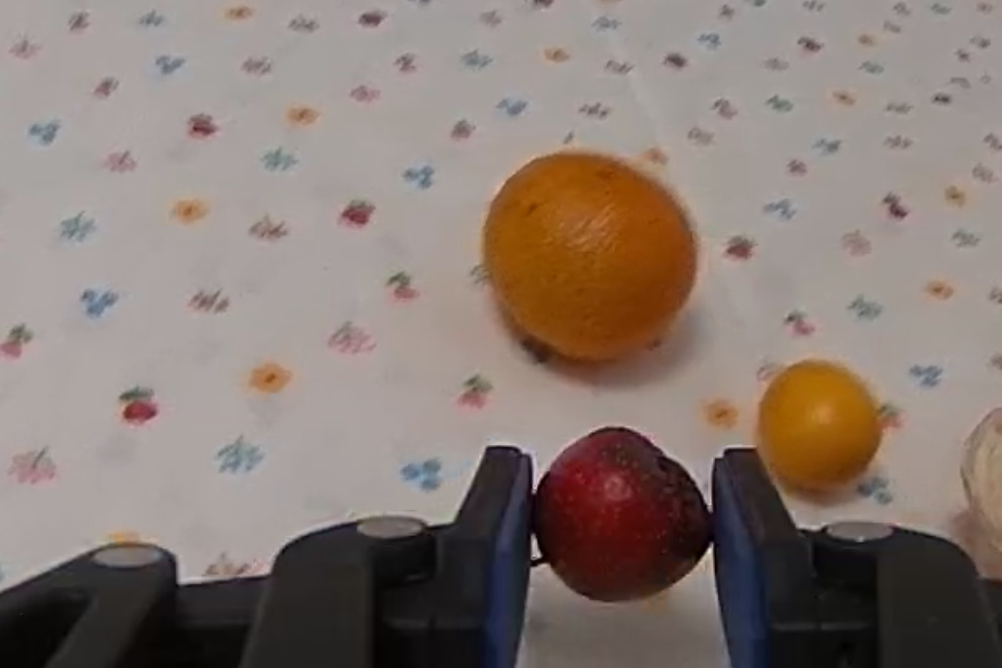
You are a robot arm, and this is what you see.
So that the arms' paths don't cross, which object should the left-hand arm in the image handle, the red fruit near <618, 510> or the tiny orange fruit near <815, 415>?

the red fruit

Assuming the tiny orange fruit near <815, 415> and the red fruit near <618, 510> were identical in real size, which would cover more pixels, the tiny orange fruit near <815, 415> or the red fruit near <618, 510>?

the red fruit

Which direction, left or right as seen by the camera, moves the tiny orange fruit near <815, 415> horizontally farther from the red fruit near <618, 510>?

right

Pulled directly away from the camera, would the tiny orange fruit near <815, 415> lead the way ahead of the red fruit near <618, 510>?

yes

